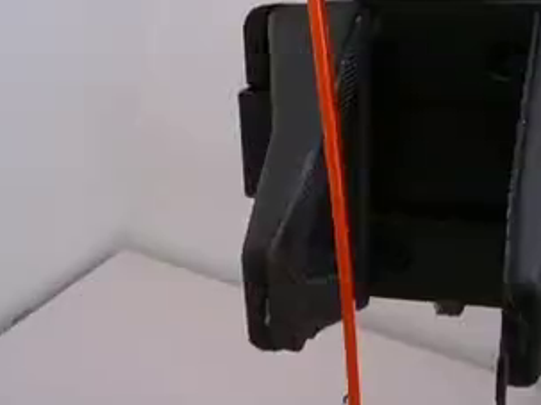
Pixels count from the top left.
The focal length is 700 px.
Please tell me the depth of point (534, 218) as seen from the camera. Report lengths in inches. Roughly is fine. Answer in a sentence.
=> In camera coordinates, point (534, 218) has a depth of 4 inches.
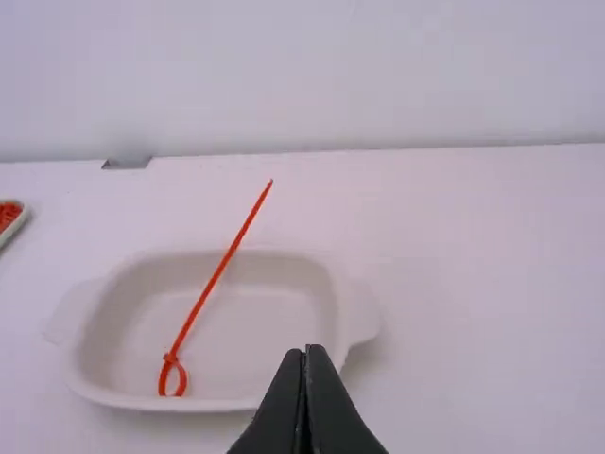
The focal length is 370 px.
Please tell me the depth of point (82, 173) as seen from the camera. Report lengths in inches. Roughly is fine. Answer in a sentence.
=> In camera coordinates, point (82, 173) has a depth of 20 inches.
